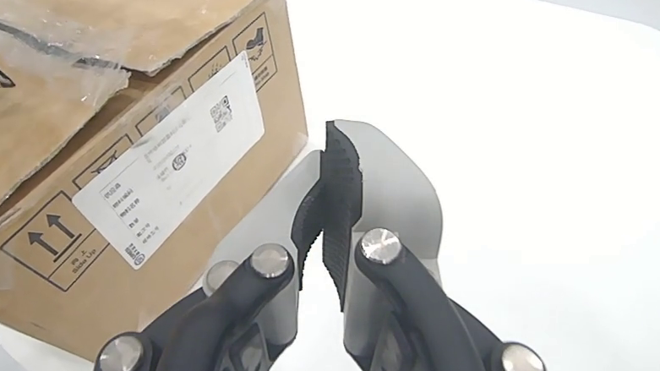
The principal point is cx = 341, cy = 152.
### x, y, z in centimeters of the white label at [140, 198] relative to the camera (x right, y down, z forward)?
(-10.4, 2.3, 22.3)

